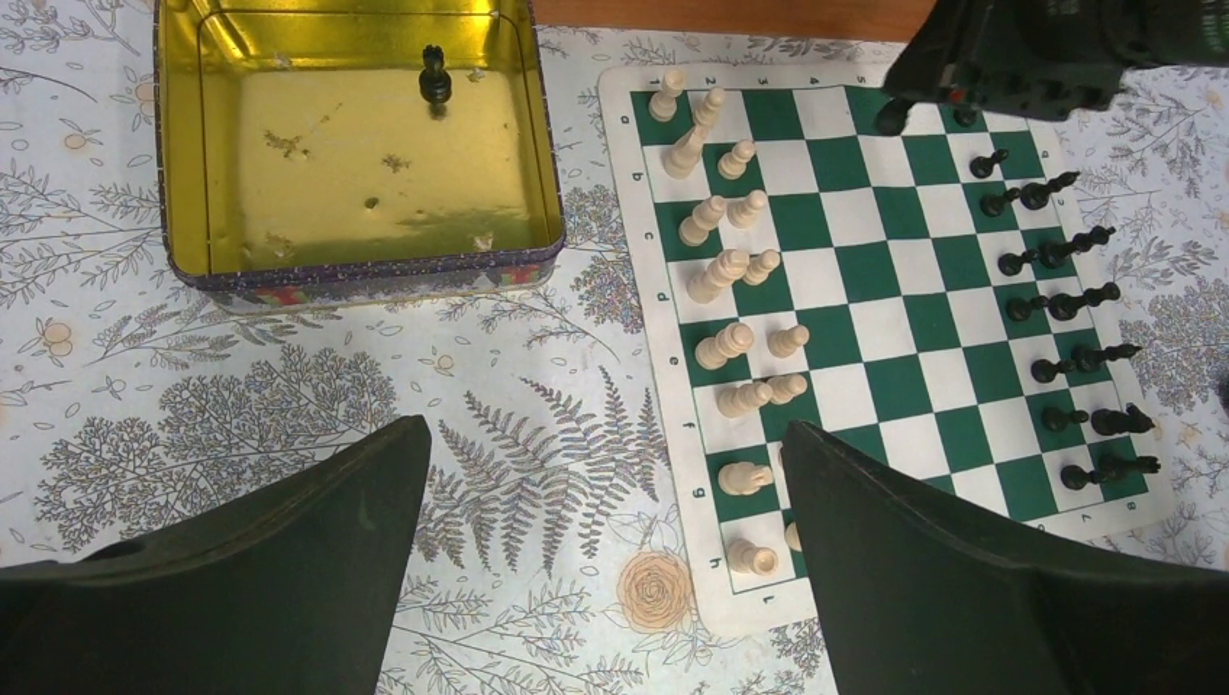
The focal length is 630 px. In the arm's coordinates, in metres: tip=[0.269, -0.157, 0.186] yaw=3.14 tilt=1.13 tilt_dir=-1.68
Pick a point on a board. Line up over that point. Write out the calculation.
Board: pixel (915, 358)
Going straight down, the gripper lands at: (533, 474)
Error right in the image ≈ 0.230 m
Error up in the image ≈ 0.073 m
Image right, in the arm's axes = (cos(yaw), sin(yaw)) = (cos(3.14), sin(3.14)) = (-1.000, 0.002)
Image up, in the arm's axes = (-sin(yaw), cos(yaw)) = (-0.002, -1.000)
Move = error right × image right + error up × image up = 0.230 × (-1.000, 0.002) + 0.073 × (-0.002, -1.000) = (-0.230, -0.073) m
New position = tip + move = (0.269, -0.157) + (-0.230, -0.073) = (0.039, -0.230) m
Length of the move = √((-0.230)² + (-0.073)²) = 0.241 m
Lined up before moving (within 0.02 m)? 0.241 ≥ 0.02, so no
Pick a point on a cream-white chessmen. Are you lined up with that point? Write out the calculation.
Cream-white chessmen: pixel (663, 104)
Going straight down, the gripper lands at: (533, 474)
Error right in the image ≈ 0.067 m
Error up in the image ≈ 0.216 m
Image right, in the arm's axes = (cos(yaw), sin(yaw)) = (cos(3.14), sin(3.14)) = (-1.000, 0.002)
Image up, in the arm's axes = (-sin(yaw), cos(yaw)) = (-0.002, -1.000)
Move = error right × image right + error up × image up = 0.067 × (-1.000, 0.002) + 0.216 × (-0.002, -1.000) = (-0.067, -0.216) m
New position = tip + move = (0.269, -0.157) + (-0.067, -0.216) = (0.202, -0.373) m
Length of the move = √((-0.067)² + (-0.216)²) = 0.226 m
Lined up (within 0.02 m)? 0.226 ≥ 0.02, so no
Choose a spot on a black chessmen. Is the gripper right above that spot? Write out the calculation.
Black chessmen: pixel (1090, 358)
Going straight down, the gripper lands at: (533, 474)
Error right in the image ≈ 0.361 m
Error up in the image ≈ 0.080 m
Image right, in the arm's axes = (cos(yaw), sin(yaw)) = (cos(3.14), sin(3.14)) = (-1.000, 0.002)
Image up, in the arm's axes = (-sin(yaw), cos(yaw)) = (-0.002, -1.000)
Move = error right × image right + error up × image up = 0.361 × (-1.000, 0.002) + 0.080 × (-0.002, -1.000) = (-0.361, -0.079) m
New position = tip + move = (0.269, -0.157) + (-0.361, -0.079) = (-0.092, -0.236) m
Length of the move = √((-0.361)² + (-0.079)²) = 0.370 m
Lined up (within 0.02 m)? 0.370 ≥ 0.02, so no
